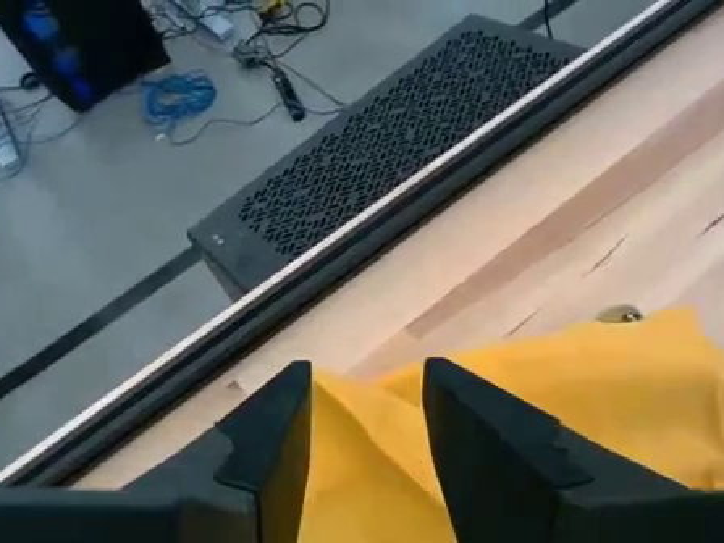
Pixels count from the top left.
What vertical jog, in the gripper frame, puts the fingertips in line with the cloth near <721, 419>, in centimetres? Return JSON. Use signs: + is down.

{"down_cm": 8.5}

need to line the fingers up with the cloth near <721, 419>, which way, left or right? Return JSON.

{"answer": "right"}

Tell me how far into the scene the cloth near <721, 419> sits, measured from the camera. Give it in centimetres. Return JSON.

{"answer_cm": 24.8}

